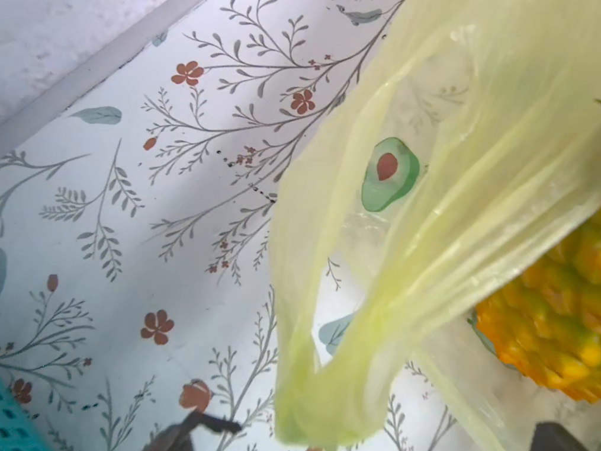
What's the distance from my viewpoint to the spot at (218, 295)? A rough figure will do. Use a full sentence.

Along the camera's viewing axis, the spot at (218, 295) is 0.22 m out.

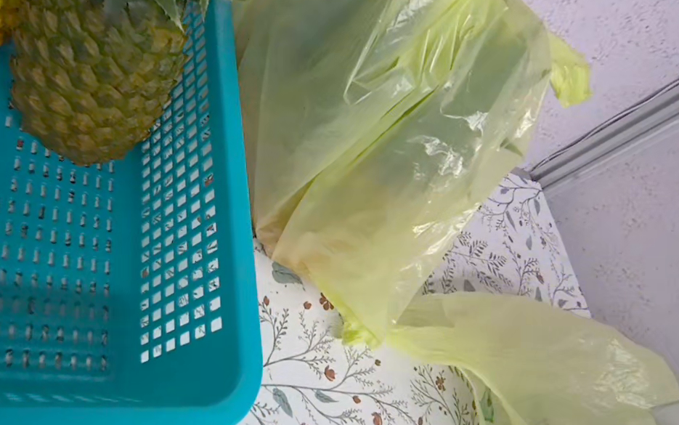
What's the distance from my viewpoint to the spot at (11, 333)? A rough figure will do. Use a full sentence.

Along the camera's viewing axis, the spot at (11, 333) is 0.25 m out.

